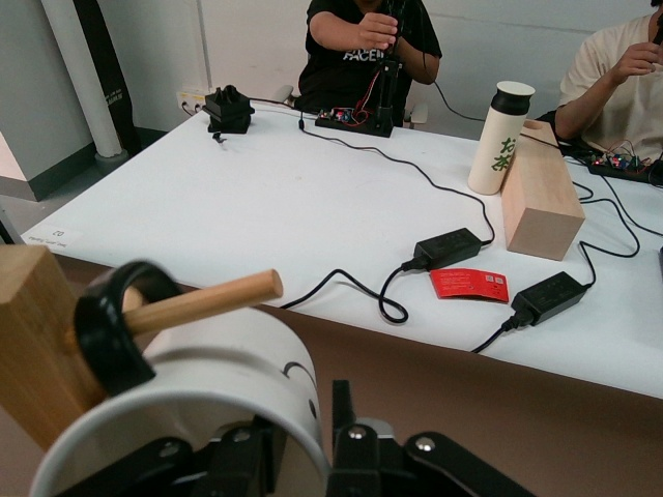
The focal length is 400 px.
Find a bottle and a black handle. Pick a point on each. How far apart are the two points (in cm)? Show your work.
Bottle: pixel (500, 141), depth ~ 76.7 cm
Black handle: pixel (109, 330), depth ~ 12.1 cm
Difference in the image plane ~ 45.5 cm
Depth difference = 76.7 - 12.1 = 64.6 cm
Total distance = sqrt(difference in the image plane**2 + depth difference**2) = sqrt(45.5**2 + 64.6**2) = 79.0 cm
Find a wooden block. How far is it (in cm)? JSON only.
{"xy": [541, 202], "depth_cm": 65.8}
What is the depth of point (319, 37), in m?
1.199
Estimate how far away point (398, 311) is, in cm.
57.3
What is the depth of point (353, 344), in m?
0.518
